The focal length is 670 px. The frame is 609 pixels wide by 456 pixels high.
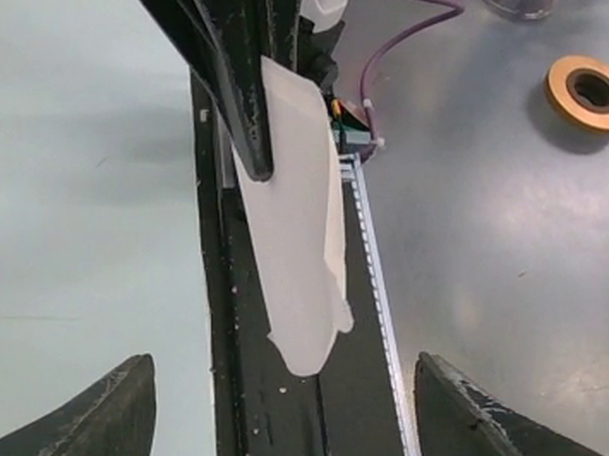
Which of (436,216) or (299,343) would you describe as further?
(436,216)

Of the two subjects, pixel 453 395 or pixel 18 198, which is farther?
pixel 18 198

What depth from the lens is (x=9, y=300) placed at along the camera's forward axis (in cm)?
49.7

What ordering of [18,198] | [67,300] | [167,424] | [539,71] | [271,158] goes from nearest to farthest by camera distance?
[271,158] → [167,424] → [67,300] → [18,198] → [539,71]

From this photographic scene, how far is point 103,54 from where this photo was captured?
646 millimetres

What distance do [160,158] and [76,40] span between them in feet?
0.513

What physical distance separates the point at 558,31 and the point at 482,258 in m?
0.349

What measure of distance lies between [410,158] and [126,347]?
1.056ft

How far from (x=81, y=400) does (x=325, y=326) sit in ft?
0.259

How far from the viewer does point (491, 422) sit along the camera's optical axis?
0.331 feet

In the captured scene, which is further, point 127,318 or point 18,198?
point 18,198

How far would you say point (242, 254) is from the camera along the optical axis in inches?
21.81

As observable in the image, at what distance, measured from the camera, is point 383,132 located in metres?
0.662

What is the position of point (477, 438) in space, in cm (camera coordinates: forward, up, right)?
(9.9, -3.2, 2.6)

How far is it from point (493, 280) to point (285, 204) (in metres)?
0.448

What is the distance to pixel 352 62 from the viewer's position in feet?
2.311

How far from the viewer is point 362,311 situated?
55.0 cm

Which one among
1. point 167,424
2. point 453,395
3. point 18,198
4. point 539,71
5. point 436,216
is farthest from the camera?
point 539,71

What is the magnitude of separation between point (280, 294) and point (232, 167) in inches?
15.93

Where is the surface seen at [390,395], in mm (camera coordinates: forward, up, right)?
(515, -131, 67)

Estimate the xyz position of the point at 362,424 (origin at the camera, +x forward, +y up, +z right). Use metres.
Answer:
(0.497, -0.149, 0.044)

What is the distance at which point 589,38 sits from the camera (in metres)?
0.810

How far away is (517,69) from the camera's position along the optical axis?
752 millimetres
